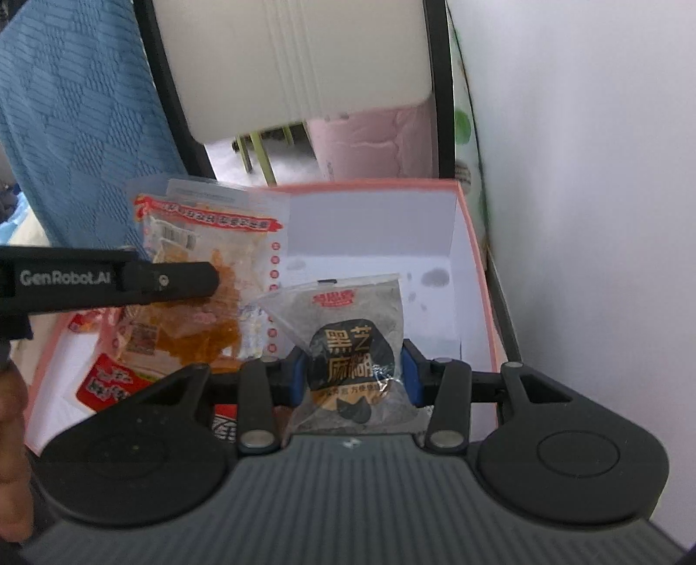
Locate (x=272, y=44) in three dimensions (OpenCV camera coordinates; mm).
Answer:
(-82, -225, 271)

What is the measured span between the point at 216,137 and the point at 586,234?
49.8 cm

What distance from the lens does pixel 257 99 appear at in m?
0.313

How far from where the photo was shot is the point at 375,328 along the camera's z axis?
11.7cm

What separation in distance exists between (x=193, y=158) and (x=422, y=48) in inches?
11.42

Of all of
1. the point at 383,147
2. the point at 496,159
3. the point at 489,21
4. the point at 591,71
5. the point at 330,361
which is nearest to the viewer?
the point at 330,361

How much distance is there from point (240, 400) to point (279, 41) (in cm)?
33.4

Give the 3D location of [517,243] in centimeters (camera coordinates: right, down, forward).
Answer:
(35.4, -3.3, 60.9)

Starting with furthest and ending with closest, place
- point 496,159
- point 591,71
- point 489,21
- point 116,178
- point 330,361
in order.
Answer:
point 496,159
point 489,21
point 116,178
point 591,71
point 330,361

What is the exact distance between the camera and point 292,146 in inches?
55.78

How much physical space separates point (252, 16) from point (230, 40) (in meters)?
0.036

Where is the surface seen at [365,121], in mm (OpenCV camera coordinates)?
(44, -399, 861)

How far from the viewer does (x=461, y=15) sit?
23.41 inches

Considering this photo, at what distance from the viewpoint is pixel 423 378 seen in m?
0.091

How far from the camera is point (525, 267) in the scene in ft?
1.907

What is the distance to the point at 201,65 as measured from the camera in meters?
0.278

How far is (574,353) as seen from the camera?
39.4 cm

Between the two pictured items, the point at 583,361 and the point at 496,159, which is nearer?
the point at 583,361

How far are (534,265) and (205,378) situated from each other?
0.602 metres

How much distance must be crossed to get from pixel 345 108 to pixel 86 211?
0.421 metres

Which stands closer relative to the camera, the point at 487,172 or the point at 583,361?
the point at 583,361

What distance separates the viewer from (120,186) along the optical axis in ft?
1.118

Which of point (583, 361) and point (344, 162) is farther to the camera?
point (344, 162)
